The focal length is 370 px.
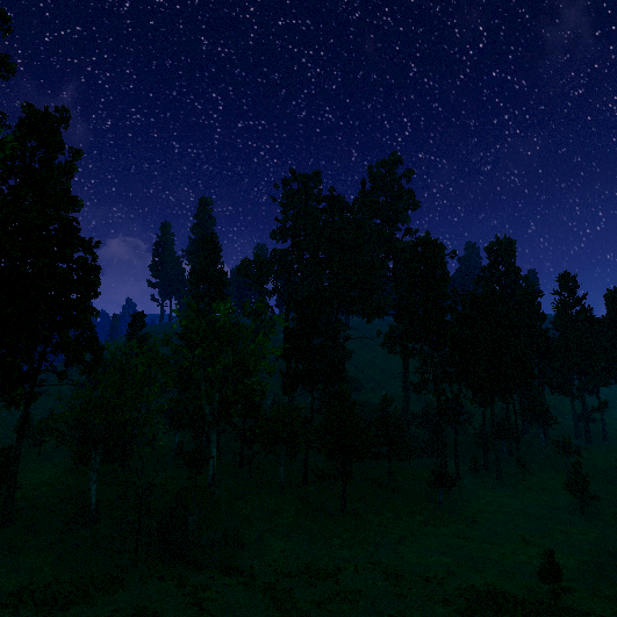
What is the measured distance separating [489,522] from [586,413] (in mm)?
43912

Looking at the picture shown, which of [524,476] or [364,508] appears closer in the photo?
[364,508]

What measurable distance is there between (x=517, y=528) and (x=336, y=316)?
39.7m

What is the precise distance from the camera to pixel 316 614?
85.9ft

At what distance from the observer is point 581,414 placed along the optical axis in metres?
75.5

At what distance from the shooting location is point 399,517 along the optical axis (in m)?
43.8

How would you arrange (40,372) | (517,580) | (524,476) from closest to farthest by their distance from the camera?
(517,580), (40,372), (524,476)

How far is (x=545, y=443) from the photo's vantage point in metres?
74.8

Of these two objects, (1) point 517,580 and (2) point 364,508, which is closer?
(1) point 517,580

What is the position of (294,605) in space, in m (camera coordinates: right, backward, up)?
(-1.10, -26.78, -20.58)

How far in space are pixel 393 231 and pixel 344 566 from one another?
56102mm

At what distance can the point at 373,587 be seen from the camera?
30.5m

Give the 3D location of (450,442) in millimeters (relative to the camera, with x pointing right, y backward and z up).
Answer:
(28489, -78630, -26747)

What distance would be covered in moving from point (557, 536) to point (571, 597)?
1204 centimetres

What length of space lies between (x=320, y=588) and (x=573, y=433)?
73.6 meters

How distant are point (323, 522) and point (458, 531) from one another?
14705 mm

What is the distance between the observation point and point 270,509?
4113 centimetres

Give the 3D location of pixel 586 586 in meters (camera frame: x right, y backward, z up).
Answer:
(22.22, -32.23, -22.20)

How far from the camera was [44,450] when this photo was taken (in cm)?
6371

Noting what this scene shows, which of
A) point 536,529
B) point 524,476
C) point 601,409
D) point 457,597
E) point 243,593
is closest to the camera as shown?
point 243,593

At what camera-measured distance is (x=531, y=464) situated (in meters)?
66.3

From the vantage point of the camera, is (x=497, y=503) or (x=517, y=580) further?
(x=497, y=503)

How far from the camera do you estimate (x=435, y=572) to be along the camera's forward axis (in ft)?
109
